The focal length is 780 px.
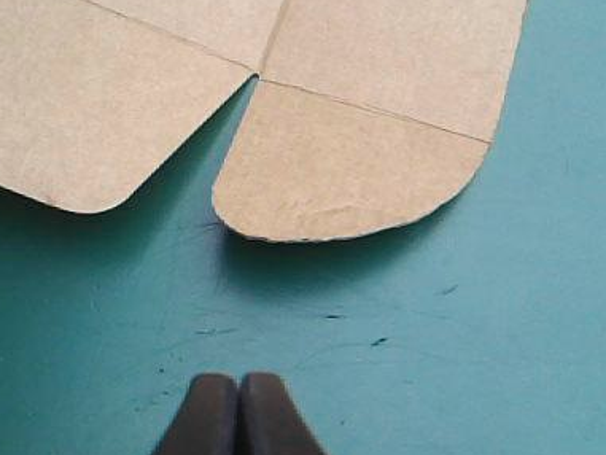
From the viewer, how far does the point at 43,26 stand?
11.91 inches

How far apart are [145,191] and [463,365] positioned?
0.136 metres

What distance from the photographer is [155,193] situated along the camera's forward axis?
30.6cm

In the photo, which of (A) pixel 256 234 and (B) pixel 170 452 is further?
(A) pixel 256 234

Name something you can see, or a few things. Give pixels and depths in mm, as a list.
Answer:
- box (199, 7): 329 mm

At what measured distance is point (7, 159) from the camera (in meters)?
0.277

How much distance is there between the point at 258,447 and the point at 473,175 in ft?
0.763

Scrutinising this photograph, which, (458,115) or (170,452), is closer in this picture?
(170,452)

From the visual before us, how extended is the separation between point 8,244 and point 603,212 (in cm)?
22.8

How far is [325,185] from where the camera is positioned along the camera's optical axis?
0.296 meters

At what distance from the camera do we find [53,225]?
0.298 metres

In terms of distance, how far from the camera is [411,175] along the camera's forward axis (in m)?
0.305

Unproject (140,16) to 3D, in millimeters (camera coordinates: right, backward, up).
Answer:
(-66, -318, 86)

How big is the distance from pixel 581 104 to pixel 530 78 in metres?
0.022

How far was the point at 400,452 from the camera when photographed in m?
0.274

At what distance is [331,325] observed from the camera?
290 mm

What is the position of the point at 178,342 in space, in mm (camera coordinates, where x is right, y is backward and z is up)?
(-45, -284, -42)
